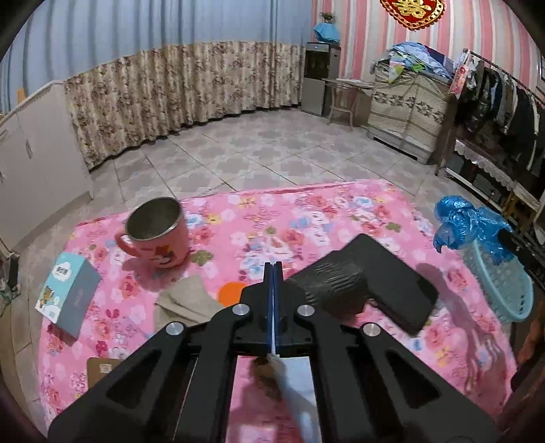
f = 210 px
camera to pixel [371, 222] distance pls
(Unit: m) 0.33 meters.
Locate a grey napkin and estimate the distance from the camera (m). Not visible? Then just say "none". [184, 303], 0.19 meters
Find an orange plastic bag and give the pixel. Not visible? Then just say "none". none
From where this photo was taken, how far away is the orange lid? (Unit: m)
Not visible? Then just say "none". 0.22 meters.
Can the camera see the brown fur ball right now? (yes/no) No.
